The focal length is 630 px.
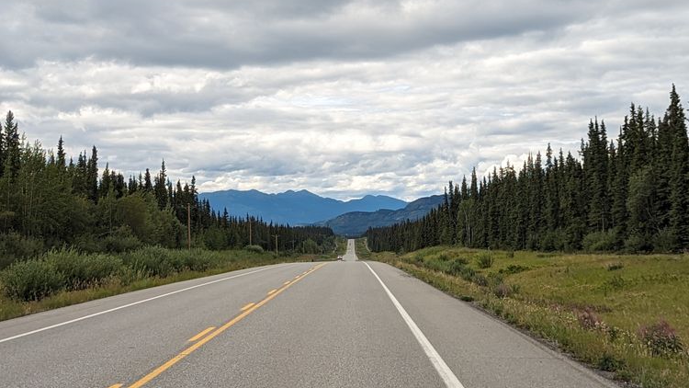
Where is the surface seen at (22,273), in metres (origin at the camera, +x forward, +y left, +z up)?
(22.35, 11.01, -2.69)

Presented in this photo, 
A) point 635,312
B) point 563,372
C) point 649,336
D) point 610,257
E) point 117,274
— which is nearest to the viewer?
point 563,372

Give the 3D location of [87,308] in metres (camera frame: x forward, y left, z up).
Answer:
(18.42, 7.23, -3.21)

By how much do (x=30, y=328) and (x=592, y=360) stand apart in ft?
37.1

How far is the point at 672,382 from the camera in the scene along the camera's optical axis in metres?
7.74

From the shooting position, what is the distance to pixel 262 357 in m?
9.70

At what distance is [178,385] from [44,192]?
70924 millimetres

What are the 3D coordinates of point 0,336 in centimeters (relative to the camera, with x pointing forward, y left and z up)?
(1303, 681, -280)

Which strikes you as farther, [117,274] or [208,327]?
[117,274]

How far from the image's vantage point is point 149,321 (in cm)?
1448

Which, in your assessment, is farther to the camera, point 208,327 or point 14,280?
point 14,280

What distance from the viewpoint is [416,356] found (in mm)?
9829

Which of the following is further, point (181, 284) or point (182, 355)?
point (181, 284)

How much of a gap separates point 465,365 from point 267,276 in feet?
90.4

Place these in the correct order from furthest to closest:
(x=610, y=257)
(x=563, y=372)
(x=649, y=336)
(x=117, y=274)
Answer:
(x=610, y=257)
(x=117, y=274)
(x=649, y=336)
(x=563, y=372)

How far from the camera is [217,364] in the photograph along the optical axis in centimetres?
910

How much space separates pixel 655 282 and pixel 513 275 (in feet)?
50.6

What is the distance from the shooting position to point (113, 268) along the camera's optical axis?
1170 inches

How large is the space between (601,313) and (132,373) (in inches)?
732

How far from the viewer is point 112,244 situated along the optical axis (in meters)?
67.9

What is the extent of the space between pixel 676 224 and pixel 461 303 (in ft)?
197

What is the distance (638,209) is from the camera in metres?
77.1

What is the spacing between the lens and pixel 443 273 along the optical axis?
37766 millimetres
